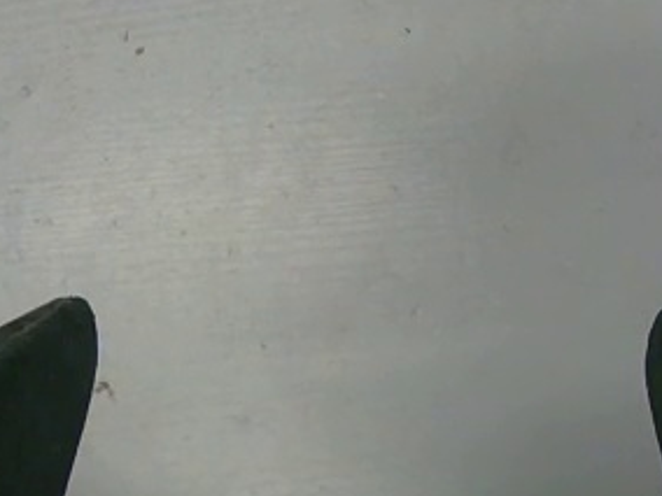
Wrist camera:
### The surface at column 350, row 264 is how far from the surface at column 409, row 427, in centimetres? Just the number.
5.4

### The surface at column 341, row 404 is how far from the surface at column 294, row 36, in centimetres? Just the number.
11.8

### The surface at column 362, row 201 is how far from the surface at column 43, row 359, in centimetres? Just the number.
17.0

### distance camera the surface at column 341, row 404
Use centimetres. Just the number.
28.9

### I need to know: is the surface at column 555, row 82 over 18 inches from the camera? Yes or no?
No.

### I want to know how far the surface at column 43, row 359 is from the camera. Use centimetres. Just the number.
13.1

